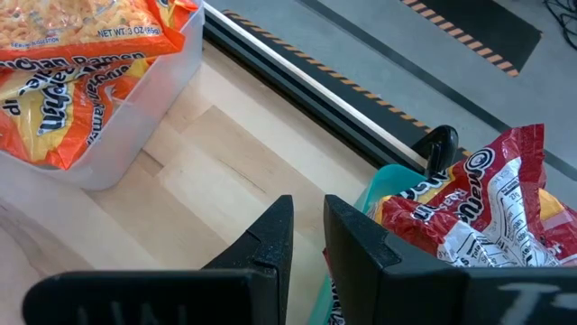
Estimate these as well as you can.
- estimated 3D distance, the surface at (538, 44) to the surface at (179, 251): 222.0 cm
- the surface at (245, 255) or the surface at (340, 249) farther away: the surface at (340, 249)
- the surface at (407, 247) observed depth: 6.9 cm
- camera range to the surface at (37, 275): 20.7 cm
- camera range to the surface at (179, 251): 22.7 cm
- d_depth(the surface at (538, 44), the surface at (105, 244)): 144.5 cm
